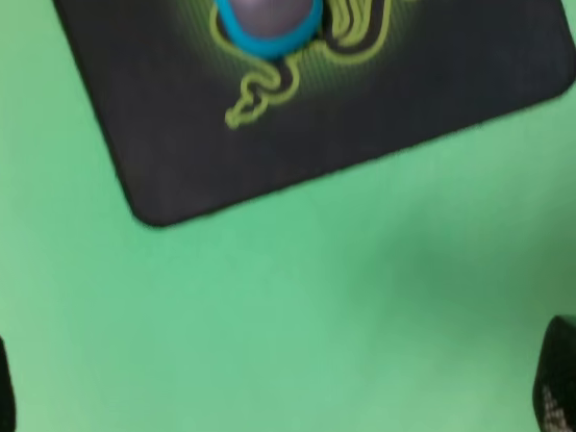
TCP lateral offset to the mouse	0.4 inches to the right
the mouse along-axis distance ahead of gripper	9.6 inches
